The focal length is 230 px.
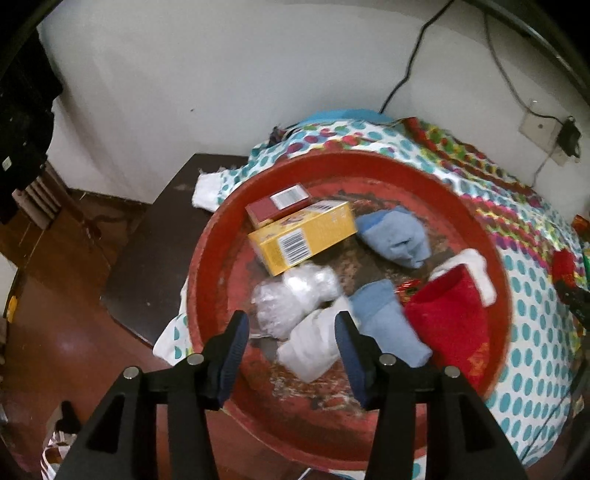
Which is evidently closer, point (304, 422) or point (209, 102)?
point (304, 422)

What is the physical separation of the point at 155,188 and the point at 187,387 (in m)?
1.026

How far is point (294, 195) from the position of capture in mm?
231

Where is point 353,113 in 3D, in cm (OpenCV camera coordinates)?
(10.7, -24.1, 32.2)

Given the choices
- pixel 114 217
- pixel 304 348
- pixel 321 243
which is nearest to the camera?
pixel 304 348

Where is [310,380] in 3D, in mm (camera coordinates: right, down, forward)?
(14, 94, 150)

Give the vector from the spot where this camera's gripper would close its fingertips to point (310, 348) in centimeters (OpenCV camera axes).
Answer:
(1.3, 2.7, 1.0)

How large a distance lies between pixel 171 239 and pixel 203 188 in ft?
0.483

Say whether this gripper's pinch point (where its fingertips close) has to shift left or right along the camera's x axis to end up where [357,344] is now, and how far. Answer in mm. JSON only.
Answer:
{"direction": "right", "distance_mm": 28}

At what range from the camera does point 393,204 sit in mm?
259

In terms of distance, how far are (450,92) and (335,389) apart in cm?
47.3

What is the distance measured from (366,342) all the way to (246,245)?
17.7 cm

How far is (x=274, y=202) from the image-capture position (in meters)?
0.227

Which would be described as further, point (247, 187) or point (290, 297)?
point (247, 187)

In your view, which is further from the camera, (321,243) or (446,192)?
(446,192)

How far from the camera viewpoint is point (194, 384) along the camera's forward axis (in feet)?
0.204

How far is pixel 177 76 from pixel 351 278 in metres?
0.589

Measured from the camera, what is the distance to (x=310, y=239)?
0.186 metres

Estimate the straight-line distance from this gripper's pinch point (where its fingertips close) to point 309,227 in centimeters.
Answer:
8.0

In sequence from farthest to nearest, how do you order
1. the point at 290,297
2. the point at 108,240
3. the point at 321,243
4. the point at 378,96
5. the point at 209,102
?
the point at 108,240
the point at 209,102
the point at 378,96
the point at 321,243
the point at 290,297

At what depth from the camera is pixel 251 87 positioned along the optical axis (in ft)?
1.232

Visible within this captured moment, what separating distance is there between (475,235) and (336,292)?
0.198m

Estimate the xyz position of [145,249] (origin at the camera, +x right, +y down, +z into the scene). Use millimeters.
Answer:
(-319, -13, 424)

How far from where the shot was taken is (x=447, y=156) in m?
0.319

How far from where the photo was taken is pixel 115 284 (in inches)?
15.12

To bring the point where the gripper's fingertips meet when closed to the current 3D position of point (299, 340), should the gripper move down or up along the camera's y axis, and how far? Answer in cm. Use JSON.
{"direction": "down", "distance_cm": 2.3}

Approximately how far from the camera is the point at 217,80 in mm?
373
